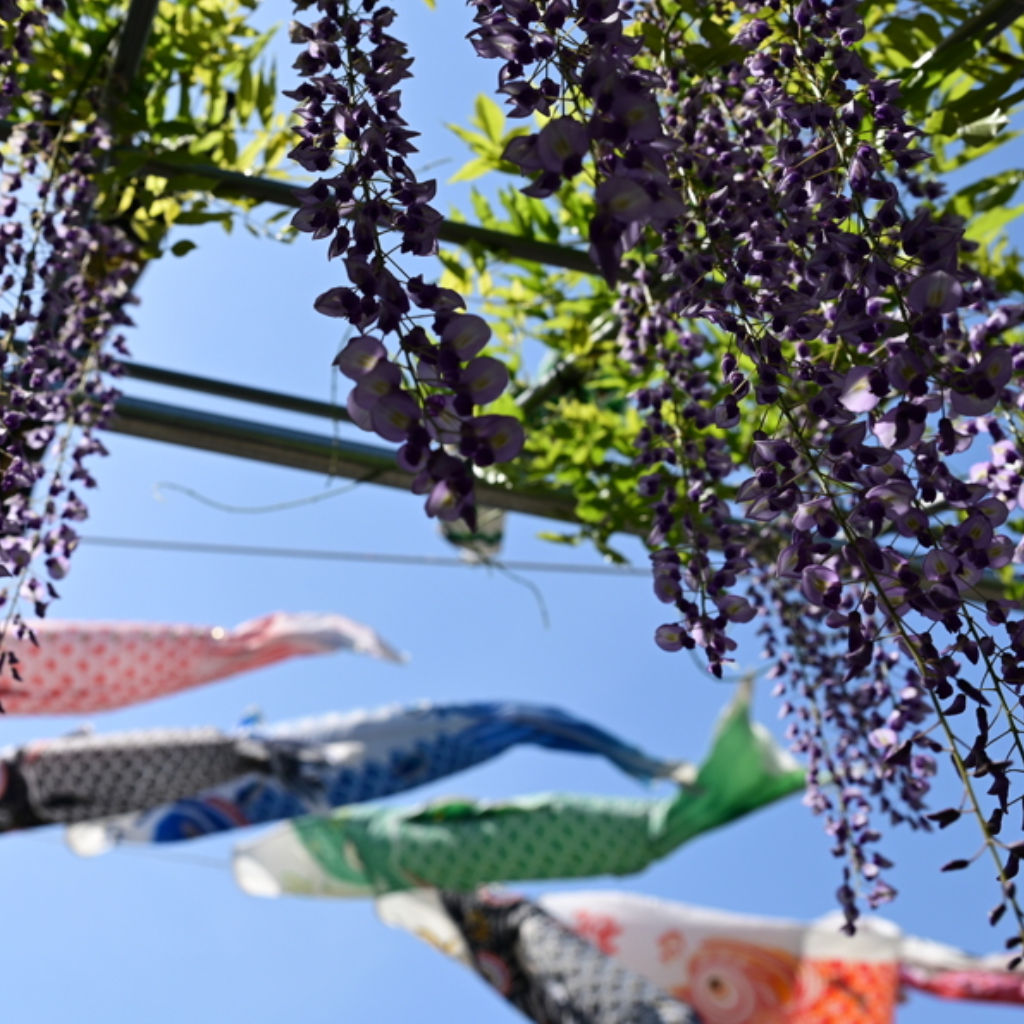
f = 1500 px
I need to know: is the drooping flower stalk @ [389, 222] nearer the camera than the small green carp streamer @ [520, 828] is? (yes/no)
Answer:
Yes
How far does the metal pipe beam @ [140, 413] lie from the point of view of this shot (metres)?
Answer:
The metal pipe beam @ [140, 413] sits about 1.76m away.
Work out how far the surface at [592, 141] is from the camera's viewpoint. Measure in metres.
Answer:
It's roughly 0.74m from the lens.
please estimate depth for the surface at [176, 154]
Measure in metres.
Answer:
About 1.42m.
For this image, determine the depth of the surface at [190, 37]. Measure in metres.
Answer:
1.44m, roughly.
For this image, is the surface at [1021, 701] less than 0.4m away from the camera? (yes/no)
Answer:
No
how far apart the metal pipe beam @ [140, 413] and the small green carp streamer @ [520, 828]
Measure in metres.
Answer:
Looks like 1.69m.
